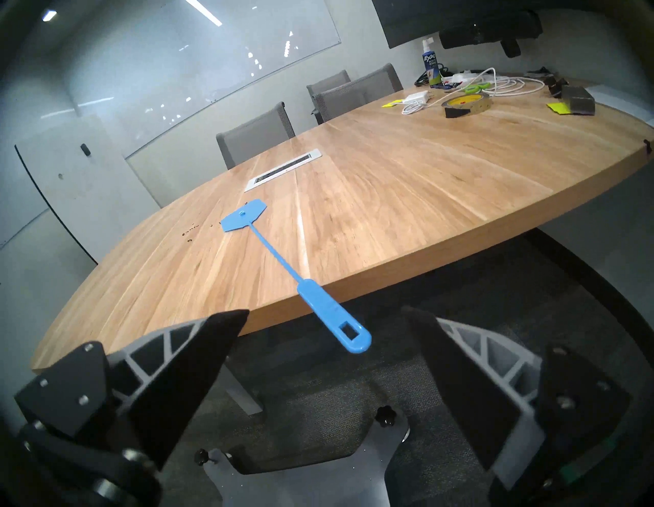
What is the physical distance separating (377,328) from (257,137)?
46.29 inches

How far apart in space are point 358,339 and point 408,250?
0.366 feet

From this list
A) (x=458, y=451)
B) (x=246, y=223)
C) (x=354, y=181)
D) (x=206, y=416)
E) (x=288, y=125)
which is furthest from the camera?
(x=288, y=125)

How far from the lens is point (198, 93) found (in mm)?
2485

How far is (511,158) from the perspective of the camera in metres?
0.31

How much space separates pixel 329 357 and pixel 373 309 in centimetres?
29.3

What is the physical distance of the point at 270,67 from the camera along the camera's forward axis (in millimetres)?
2455

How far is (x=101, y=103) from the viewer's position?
230.9 cm

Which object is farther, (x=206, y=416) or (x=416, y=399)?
(x=206, y=416)

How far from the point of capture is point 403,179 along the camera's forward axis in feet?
1.25

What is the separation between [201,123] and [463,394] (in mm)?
3298

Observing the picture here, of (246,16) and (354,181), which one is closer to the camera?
(354,181)

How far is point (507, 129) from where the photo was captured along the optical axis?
14.85 inches

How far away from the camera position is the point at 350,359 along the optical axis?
99.0 cm

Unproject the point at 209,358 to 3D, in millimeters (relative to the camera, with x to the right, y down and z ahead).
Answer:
(-42, 41, 86)

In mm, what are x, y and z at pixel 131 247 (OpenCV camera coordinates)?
(-693, 1, 821)

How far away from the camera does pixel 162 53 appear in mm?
2193
